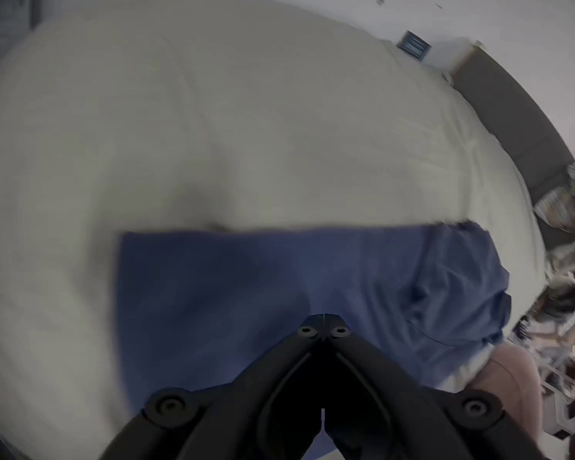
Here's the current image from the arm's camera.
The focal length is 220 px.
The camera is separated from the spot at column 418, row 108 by 38.9 cm.
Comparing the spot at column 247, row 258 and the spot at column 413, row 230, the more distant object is the spot at column 413, row 230.
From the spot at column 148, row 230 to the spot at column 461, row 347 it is 34.0 cm.
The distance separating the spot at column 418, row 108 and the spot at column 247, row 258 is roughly 49.6 cm.
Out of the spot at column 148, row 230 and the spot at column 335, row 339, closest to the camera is the spot at column 335, row 339.
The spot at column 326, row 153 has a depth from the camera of 22.9 cm.
